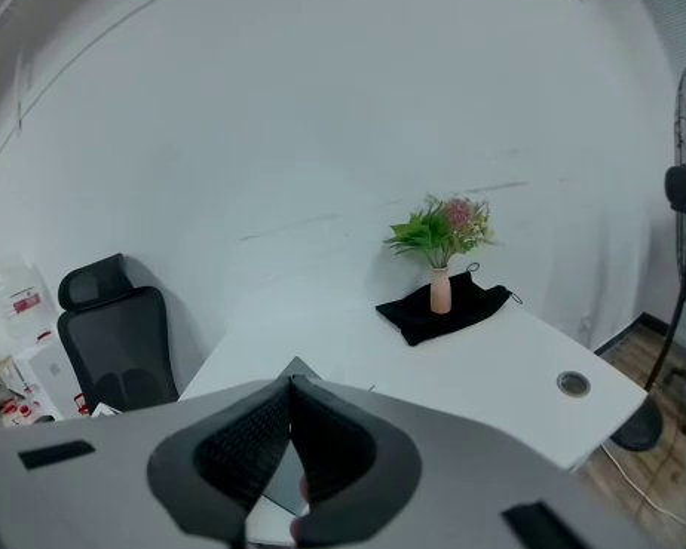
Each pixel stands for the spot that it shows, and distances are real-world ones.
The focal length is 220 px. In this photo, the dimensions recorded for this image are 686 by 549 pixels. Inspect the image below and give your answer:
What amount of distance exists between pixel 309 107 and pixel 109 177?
0.746 meters

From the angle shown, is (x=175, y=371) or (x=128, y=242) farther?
(x=175, y=371)

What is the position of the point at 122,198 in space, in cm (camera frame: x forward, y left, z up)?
(51.6, 74.8, 26.8)

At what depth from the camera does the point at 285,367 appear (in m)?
0.495

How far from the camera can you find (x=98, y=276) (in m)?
0.501

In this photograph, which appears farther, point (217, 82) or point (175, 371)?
point (175, 371)

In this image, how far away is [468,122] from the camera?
597mm

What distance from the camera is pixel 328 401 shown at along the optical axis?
8.6 centimetres

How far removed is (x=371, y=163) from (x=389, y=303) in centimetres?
41.6

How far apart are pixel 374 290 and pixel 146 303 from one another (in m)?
0.760

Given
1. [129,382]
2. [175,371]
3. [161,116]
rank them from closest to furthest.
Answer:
1. [161,116]
2. [129,382]
3. [175,371]

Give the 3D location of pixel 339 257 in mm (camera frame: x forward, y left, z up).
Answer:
(668, 10, 50)

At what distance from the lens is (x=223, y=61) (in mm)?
456

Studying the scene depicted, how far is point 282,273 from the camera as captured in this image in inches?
26.11

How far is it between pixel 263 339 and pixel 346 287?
0.978 ft

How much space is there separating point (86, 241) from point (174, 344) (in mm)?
571

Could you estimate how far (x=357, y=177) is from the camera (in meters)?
0.612

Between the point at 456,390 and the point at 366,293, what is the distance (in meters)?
0.396

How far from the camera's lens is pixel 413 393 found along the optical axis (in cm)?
37.8

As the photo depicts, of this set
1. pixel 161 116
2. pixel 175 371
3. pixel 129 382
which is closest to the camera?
pixel 161 116

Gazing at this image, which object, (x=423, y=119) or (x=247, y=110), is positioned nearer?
(x=247, y=110)

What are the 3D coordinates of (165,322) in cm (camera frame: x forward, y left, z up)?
(60.3, 59.1, -17.3)

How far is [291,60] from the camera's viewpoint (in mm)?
490
